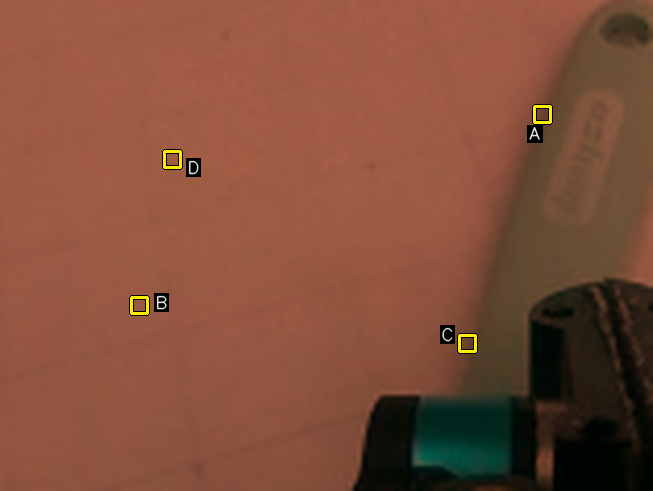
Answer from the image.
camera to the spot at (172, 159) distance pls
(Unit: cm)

15.1 centimeters.

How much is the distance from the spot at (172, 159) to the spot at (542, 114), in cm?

5.8 centimeters.

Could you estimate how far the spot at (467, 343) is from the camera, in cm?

12.3 centimeters.

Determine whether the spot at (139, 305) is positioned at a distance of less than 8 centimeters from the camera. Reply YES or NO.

NO.

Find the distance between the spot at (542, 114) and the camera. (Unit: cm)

14.1 centimeters.

